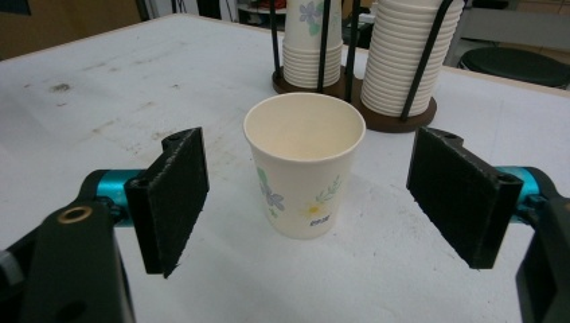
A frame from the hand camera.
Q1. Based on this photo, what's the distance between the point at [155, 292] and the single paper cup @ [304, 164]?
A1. 12.1 cm

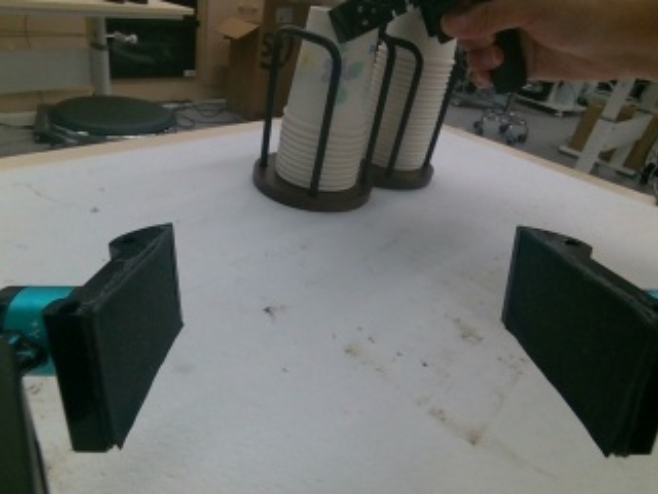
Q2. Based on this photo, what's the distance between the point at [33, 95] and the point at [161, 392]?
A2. 232.6 cm

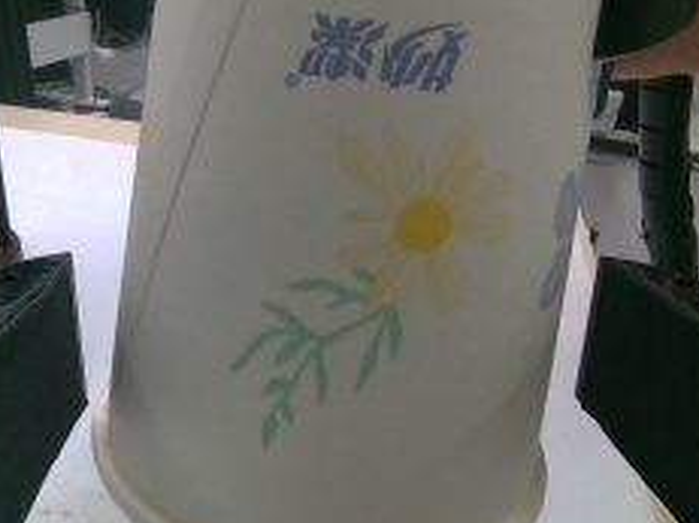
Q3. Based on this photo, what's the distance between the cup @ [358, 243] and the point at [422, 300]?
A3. 1.1 cm

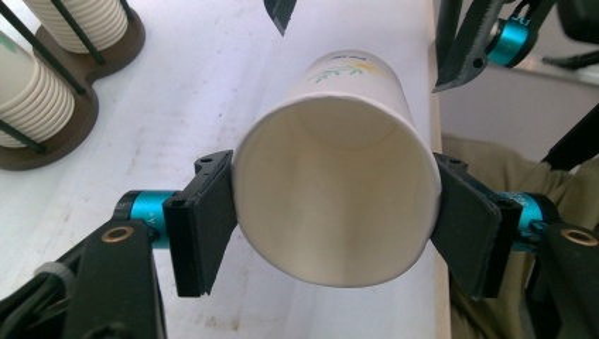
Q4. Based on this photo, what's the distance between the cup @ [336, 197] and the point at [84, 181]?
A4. 23.6 cm

